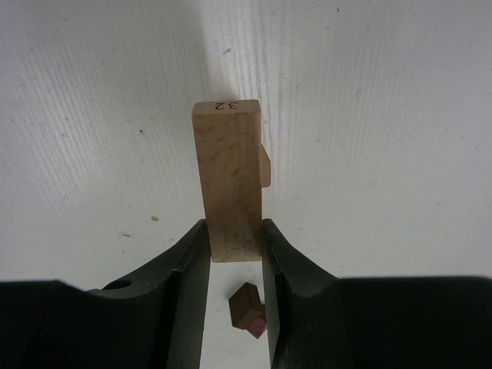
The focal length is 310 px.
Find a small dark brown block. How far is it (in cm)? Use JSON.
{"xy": [247, 307], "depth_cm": 27.1}
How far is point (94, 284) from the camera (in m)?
0.256
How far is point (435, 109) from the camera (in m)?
0.223
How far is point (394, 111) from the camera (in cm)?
21.8
